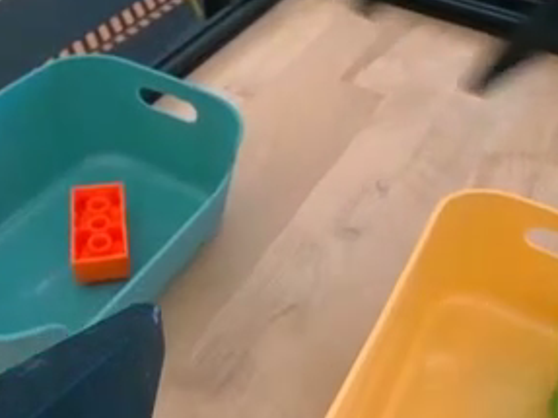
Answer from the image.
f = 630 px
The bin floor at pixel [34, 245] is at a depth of 0.404 m.
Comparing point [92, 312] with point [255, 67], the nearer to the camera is point [92, 312].
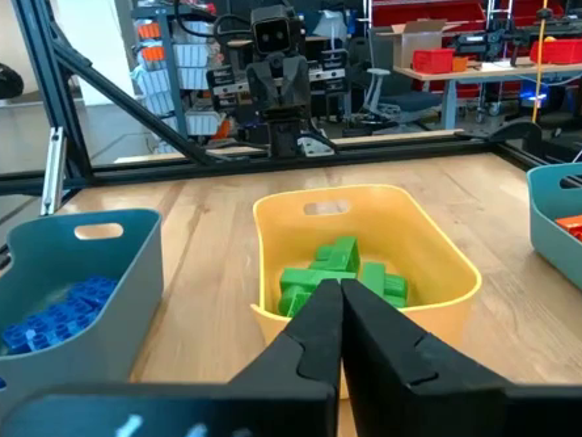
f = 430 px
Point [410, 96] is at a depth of 3.542 m.
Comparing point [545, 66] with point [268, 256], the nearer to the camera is point [268, 256].
